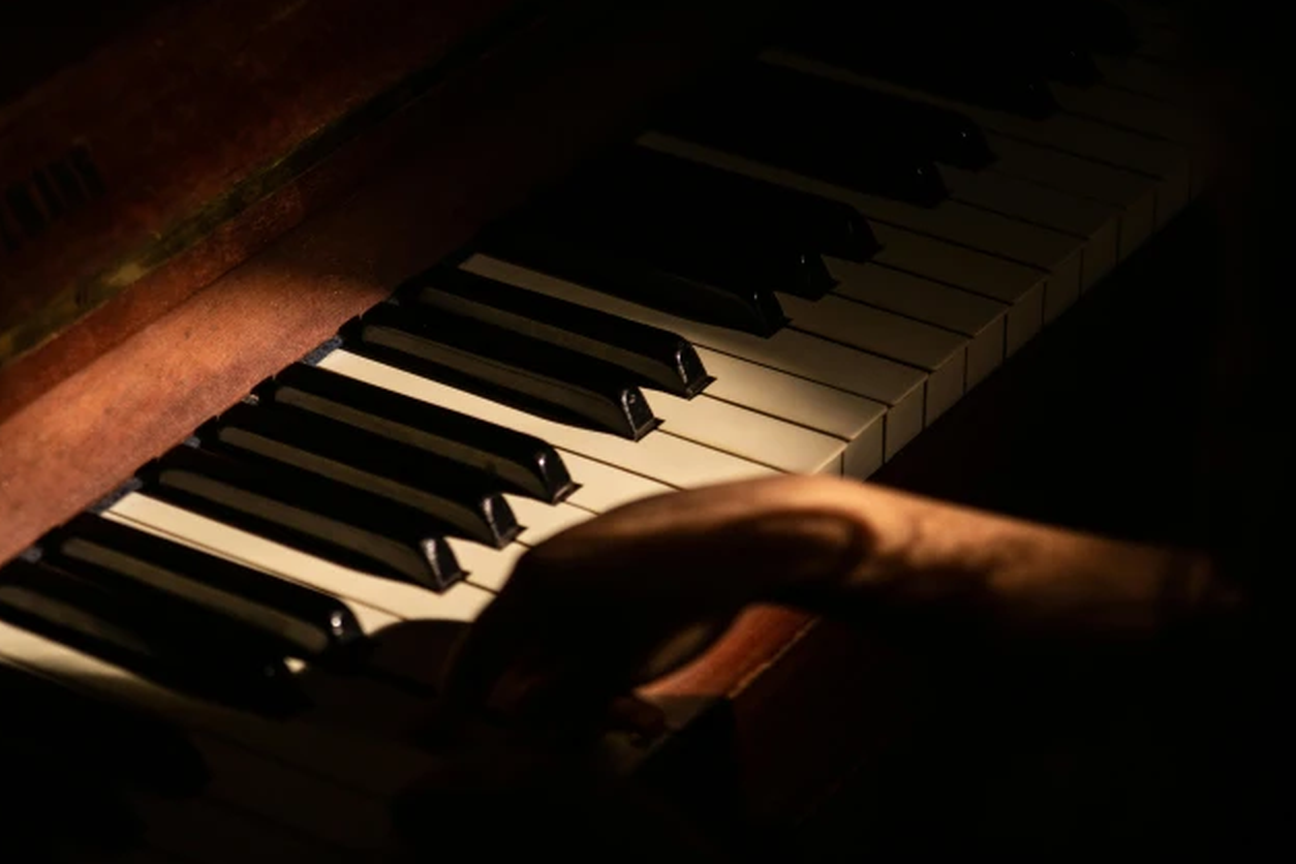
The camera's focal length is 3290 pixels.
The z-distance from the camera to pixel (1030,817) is 728mm.
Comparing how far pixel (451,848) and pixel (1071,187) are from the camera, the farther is pixel (1071,187).
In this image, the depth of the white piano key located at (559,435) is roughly 894mm.
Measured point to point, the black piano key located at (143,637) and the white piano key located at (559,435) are 141mm apart.
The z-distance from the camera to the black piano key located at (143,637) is 813mm.
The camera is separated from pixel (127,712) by 787mm.
